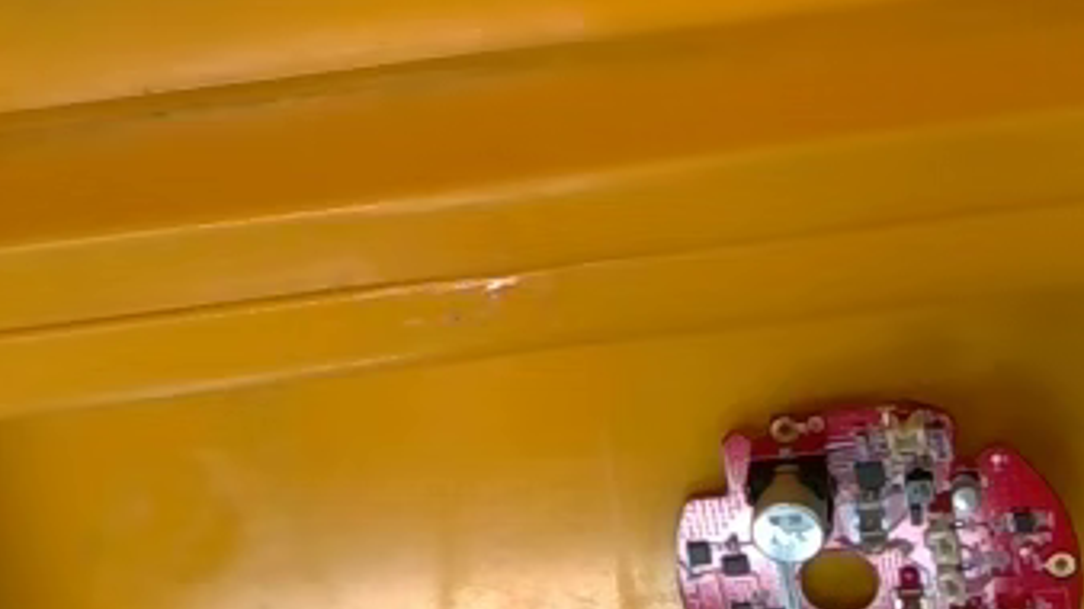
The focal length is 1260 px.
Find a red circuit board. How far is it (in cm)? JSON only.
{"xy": [963, 568], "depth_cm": 28.1}
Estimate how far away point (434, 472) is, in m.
0.283
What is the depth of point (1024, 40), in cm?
23.0
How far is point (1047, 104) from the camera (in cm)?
19.8
